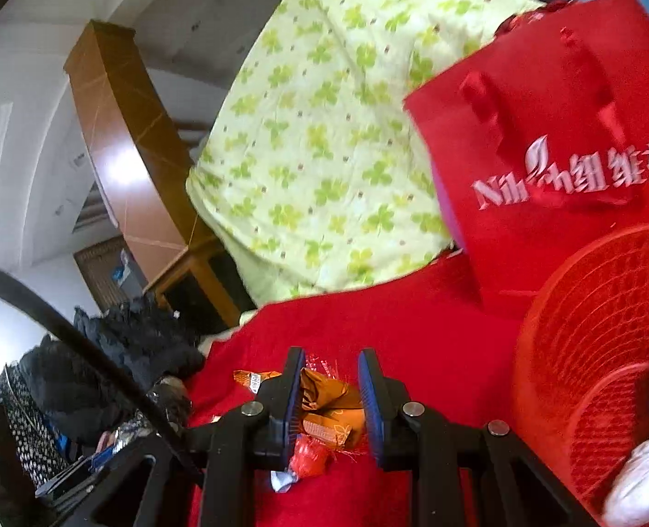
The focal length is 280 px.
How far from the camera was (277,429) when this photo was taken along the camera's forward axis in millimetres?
69

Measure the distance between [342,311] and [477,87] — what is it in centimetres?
60.3

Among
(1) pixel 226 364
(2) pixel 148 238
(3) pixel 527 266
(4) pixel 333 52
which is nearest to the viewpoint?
(3) pixel 527 266

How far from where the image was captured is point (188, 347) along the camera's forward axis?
85.7 centimetres

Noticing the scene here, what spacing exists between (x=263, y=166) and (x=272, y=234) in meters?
0.288

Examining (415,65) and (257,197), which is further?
(257,197)

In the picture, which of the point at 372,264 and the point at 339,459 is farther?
the point at 372,264

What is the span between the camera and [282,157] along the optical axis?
1053mm

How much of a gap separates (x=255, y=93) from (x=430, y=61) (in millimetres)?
787

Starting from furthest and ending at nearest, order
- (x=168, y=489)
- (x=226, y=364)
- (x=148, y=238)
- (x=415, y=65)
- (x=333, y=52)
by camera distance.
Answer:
(x=148, y=238) → (x=333, y=52) → (x=226, y=364) → (x=415, y=65) → (x=168, y=489)

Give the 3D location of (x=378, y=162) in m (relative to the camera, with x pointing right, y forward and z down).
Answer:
(0.190, 0.945, -0.357)

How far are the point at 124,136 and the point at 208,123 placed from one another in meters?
3.022

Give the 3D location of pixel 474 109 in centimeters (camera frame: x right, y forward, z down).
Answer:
(15.1, 22.9, -16.0)

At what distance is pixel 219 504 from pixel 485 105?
1.064ft

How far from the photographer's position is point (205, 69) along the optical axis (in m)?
2.474

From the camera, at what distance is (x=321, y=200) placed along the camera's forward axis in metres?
1.037

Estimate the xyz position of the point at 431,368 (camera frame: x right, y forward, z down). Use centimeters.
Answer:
(14.6, 34.6, 14.0)

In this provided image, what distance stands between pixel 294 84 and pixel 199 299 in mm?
979

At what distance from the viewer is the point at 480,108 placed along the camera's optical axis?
0.221 meters

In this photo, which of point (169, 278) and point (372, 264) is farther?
point (169, 278)

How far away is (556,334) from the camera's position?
14.0 cm

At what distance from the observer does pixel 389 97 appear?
2.236 ft

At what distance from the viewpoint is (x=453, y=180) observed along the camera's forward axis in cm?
32.3
